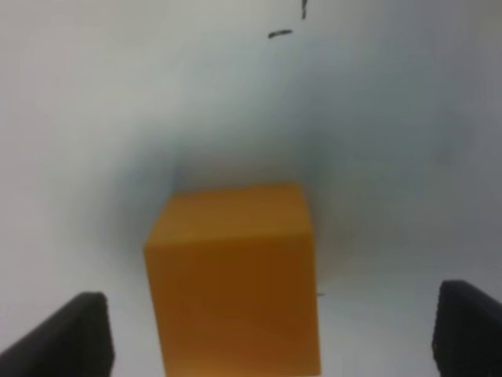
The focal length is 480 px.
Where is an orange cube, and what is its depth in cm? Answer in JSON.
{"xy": [236, 275], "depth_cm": 11.8}
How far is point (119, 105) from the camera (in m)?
0.15
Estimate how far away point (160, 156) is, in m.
0.15
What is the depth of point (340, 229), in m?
0.16
